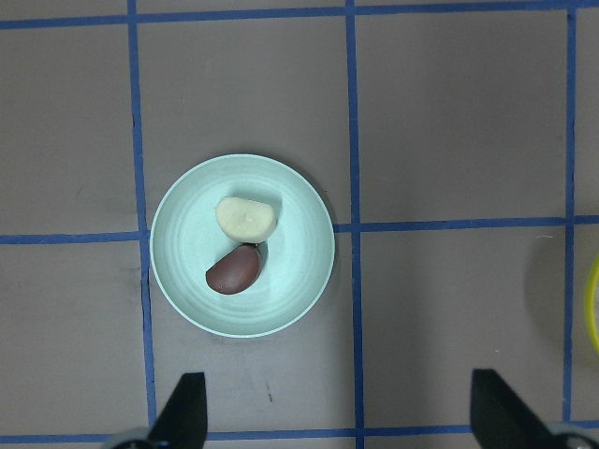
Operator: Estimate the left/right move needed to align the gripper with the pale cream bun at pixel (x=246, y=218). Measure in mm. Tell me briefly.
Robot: Approximately 70 mm to the left.
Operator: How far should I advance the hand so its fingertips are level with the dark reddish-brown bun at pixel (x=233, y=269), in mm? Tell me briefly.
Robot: Estimated 291 mm.
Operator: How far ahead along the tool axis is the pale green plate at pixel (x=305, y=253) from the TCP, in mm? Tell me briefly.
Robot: Roughly 331 mm.
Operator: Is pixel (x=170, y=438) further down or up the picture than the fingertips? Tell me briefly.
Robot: In the picture, pixel (x=170, y=438) appears further down.
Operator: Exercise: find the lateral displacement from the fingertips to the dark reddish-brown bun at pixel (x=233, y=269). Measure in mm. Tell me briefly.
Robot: 84 mm to the left.
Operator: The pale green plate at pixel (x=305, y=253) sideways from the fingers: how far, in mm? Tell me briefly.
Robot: Looks like 9 mm to the left.
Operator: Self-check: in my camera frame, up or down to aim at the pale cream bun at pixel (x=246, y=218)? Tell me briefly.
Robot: Should be up.
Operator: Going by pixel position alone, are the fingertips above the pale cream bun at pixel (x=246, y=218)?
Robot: No.
